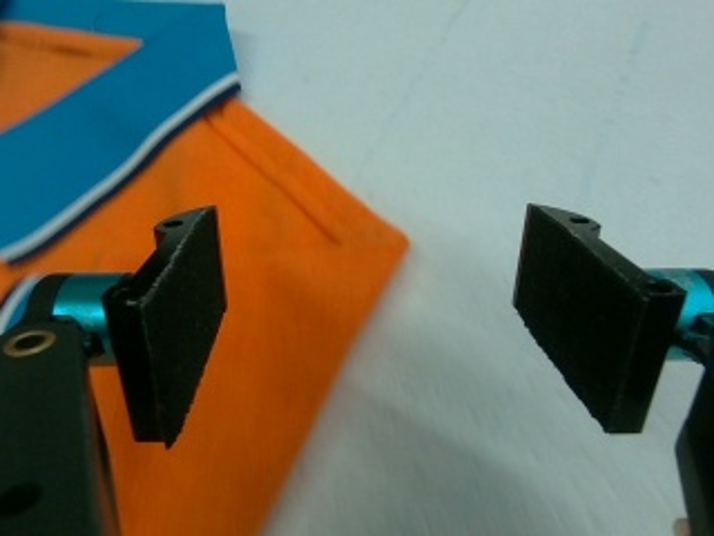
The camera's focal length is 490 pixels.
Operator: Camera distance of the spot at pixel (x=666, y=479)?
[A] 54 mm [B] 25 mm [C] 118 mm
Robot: C
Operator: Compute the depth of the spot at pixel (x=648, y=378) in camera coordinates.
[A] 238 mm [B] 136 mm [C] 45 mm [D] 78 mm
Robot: D
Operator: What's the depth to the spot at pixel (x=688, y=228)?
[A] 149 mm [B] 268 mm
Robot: A
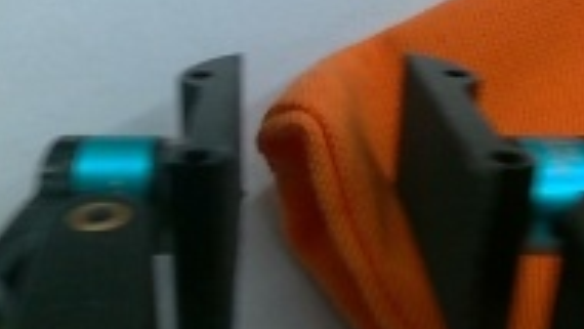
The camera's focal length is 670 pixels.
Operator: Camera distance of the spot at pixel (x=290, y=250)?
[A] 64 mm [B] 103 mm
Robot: B
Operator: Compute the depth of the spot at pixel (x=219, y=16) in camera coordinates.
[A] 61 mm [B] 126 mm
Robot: B
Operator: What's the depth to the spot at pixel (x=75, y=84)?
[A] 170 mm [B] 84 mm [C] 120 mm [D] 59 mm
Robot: C
